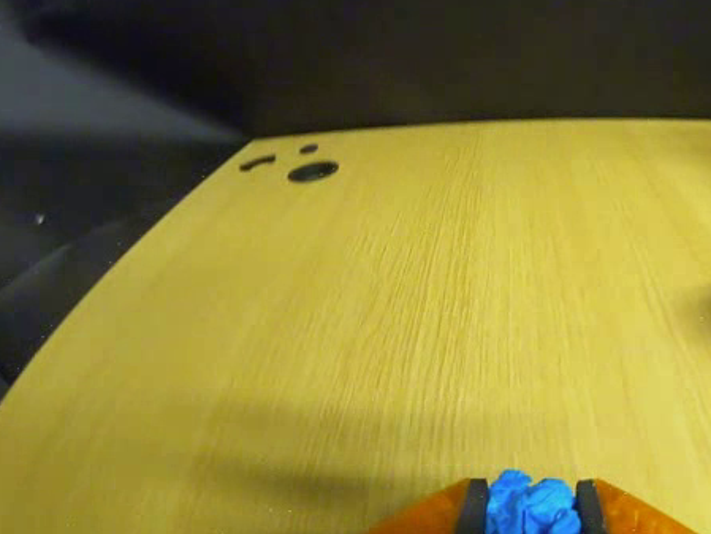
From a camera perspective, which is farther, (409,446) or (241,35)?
(241,35)

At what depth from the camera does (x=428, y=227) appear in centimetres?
37.5

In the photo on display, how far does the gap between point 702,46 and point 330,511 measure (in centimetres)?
56.5

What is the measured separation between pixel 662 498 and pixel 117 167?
67.5 centimetres

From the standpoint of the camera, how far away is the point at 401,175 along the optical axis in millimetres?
467

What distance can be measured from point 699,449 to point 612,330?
0.093 meters

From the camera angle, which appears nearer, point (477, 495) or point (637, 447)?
point (477, 495)

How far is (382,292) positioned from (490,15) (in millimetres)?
339

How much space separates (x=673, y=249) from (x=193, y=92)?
0.547 metres

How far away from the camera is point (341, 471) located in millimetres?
208

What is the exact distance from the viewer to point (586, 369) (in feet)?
0.738

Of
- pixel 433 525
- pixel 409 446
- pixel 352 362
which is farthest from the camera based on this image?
pixel 352 362

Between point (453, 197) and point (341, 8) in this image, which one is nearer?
point (453, 197)

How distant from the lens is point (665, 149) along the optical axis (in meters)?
0.429

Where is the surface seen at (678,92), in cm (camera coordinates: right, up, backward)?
(34.0, 22.6, -44.3)

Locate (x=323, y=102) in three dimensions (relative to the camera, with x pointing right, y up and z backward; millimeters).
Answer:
(-46, 209, -555)

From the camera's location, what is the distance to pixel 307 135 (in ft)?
2.013

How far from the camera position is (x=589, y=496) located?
4.55 inches

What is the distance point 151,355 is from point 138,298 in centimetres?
8.0

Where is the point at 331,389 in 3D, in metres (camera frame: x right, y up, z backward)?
(-0.015, -0.069, -0.253)

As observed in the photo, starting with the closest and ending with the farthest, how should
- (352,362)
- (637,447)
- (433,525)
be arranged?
(433,525), (637,447), (352,362)

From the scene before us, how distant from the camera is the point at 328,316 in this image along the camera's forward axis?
1.001 feet

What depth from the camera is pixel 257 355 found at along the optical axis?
286 millimetres
